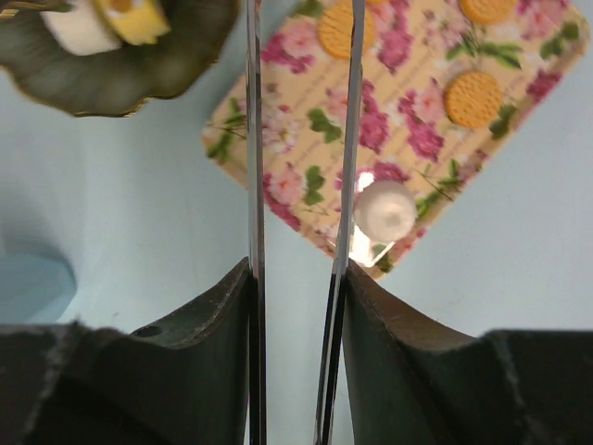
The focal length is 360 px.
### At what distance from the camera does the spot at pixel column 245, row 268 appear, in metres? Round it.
0.13m

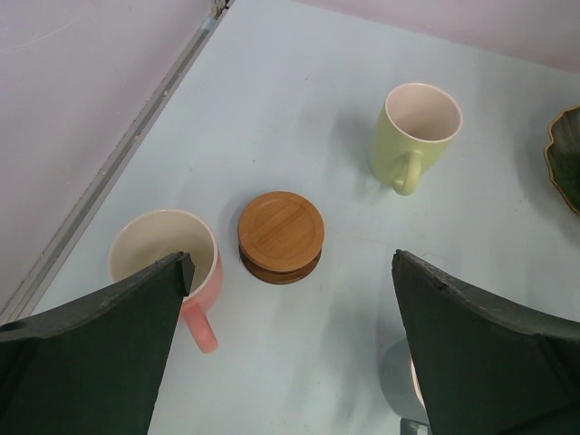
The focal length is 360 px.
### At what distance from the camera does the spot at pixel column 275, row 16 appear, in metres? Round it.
0.58m

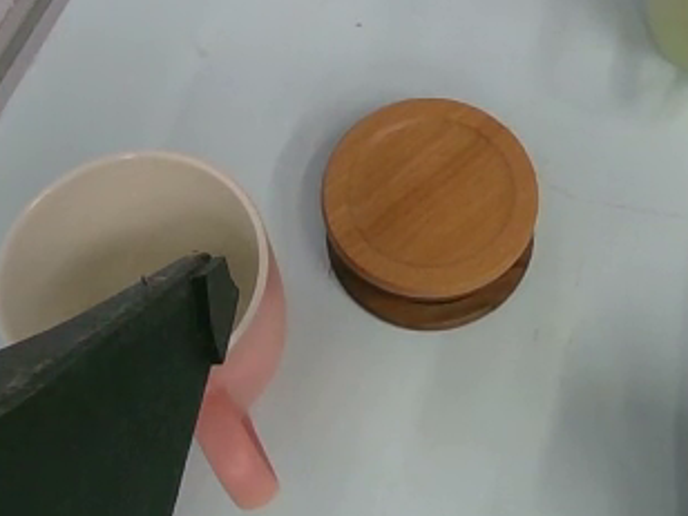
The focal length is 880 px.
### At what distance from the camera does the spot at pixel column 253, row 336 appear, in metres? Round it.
0.29m

